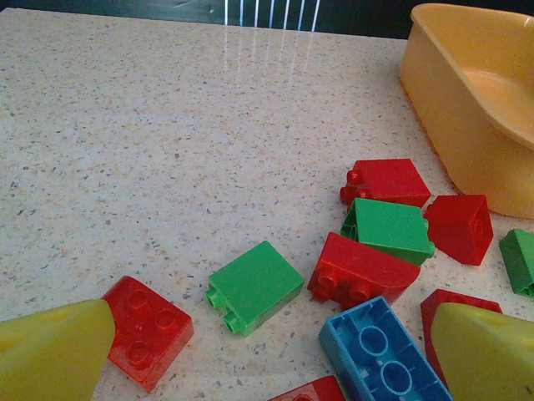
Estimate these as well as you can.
Is the red brick at (148, 330) the wrong answer to 'which is more to the right in this image, the red brick at (148, 330) or the green brick at (254, 286)?'
Return JSON. -> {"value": "yes"}
Hand placement for shoving the red brick at (148, 330) toward the gripper: left or right side of it, from the camera's view? Return JSON. -> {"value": "left"}
Someone told to hand over the left one of the blue brick at (380, 355) and the green brick at (254, 286), as seen in this photo, gives the blue brick at (380, 355). Was that wrong? Return JSON. -> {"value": "yes"}
Would nudging the blue brick at (380, 355) a little to the left in the camera's view make the gap between the blue brick at (380, 355) and the gripper smaller or larger? Return JSON. -> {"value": "smaller"}
